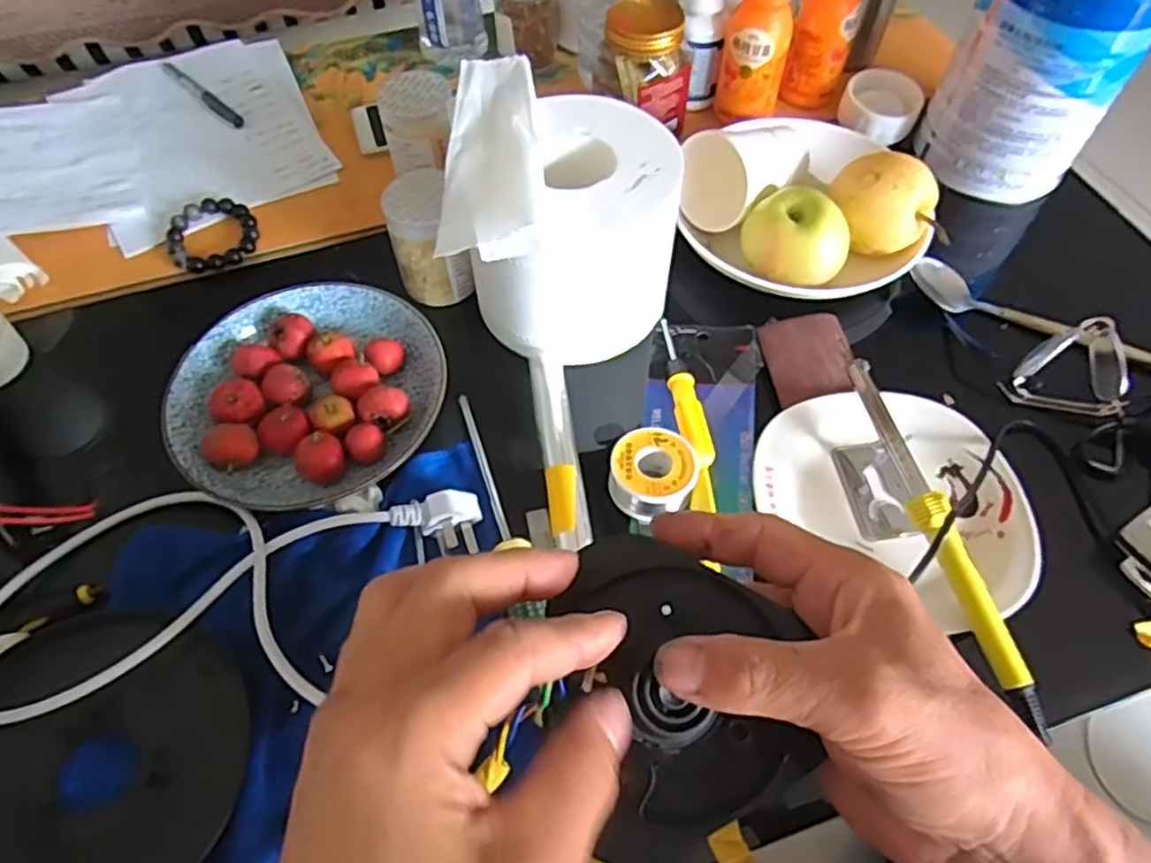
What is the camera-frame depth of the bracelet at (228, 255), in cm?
58.8
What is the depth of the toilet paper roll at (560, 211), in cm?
50.8
